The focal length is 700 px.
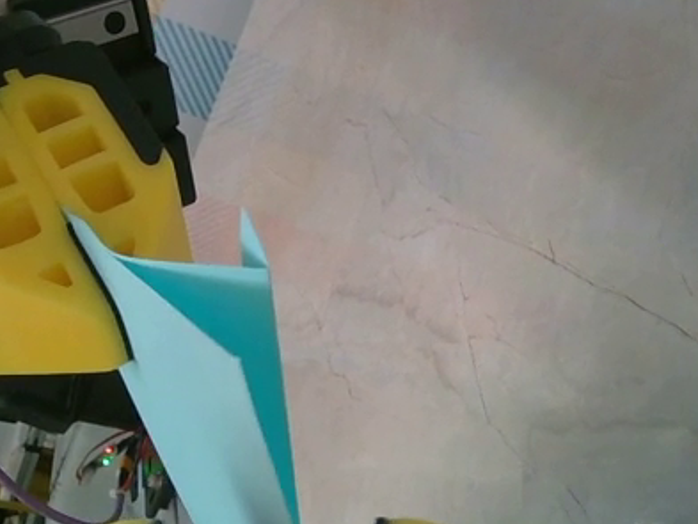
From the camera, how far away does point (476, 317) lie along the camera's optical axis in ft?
0.764

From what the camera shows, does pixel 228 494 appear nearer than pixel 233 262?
Yes

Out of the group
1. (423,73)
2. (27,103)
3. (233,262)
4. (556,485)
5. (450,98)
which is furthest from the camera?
(233,262)

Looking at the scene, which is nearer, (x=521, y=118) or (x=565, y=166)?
(x=565, y=166)

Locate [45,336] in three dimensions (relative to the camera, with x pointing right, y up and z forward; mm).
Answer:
(-56, -14, 123)

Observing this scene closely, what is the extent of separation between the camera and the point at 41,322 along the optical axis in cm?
12.1

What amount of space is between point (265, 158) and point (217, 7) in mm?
300

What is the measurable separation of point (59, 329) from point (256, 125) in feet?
1.414

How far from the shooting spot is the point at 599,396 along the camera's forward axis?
0.181 meters

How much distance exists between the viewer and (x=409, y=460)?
0.797 ft

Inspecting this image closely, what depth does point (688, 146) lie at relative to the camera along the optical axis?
180mm

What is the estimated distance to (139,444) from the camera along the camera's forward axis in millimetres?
530

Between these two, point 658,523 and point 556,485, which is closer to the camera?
point 658,523

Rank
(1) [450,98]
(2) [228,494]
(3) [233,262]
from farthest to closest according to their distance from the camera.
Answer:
(3) [233,262], (1) [450,98], (2) [228,494]

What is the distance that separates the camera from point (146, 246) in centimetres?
13.0

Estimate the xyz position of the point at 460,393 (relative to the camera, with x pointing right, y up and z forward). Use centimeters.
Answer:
(3.5, -4.2, 22.9)

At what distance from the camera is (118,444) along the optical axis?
55.7cm

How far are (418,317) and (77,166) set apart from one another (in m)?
0.156

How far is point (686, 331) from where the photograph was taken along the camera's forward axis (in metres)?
0.166

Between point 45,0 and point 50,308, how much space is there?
0.091 meters

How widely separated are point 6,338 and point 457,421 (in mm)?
146

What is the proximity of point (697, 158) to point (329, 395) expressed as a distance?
180 mm

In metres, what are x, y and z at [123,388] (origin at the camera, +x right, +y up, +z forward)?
(-0.169, -0.095, 0.506)
